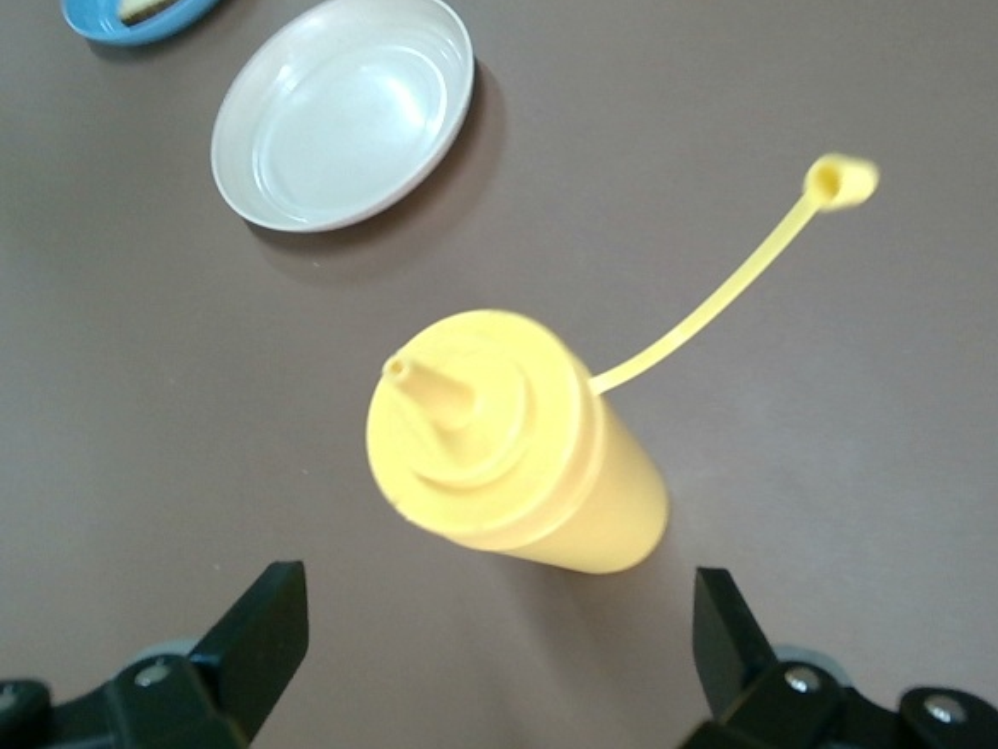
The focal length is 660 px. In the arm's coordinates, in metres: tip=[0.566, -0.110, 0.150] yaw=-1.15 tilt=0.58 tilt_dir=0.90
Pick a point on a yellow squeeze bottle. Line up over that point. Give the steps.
Yellow squeeze bottle: pixel (502, 451)
Spot straight below the gripper: (622, 595)
Error right in the picture: about 0.005 m, ignoring height (the point only appears left of the landing spot because of the viewpoint)
Error up in the picture: about 0.028 m
Picture right, in the arm's axes = (cos(yaw), sin(yaw)) = (cos(-1.15), sin(-1.15)) = (0.408, -0.913)
Picture up, in the arm's axes = (-sin(yaw), cos(yaw)) = (0.913, 0.408)
Move = error right * picture right + error up * picture up = 0.005 * (0.408, -0.913) + 0.028 * (0.913, 0.408) = (0.028, 0.007) m
New position = tip + move = (0.566, -0.110) + (0.028, 0.007) = (0.594, -0.103) m
Length of the move = sqrt(0.028^2 + 0.007^2) = 0.029 m
Lined up before moving (within 0.02 m)? 0.029 >= 0.02, so no
